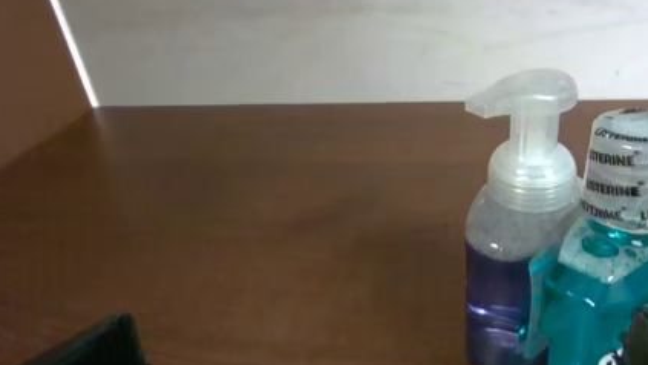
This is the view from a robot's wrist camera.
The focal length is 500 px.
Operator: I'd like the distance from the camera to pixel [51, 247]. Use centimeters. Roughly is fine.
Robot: The camera sees pixel [51, 247] at a depth of 47 centimeters.
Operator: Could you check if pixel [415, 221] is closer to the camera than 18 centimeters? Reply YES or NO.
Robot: NO
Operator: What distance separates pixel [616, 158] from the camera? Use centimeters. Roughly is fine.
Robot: Relative to the camera, pixel [616, 158] sits at a depth of 14 centimeters.
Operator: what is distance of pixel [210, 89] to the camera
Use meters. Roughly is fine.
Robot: Pixel [210, 89] sits 0.70 meters from the camera.
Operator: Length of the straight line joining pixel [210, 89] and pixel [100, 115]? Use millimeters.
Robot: The distance of pixel [210, 89] from pixel [100, 115] is about 170 millimeters.
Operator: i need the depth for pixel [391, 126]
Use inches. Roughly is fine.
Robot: The depth of pixel [391, 126] is 23 inches.
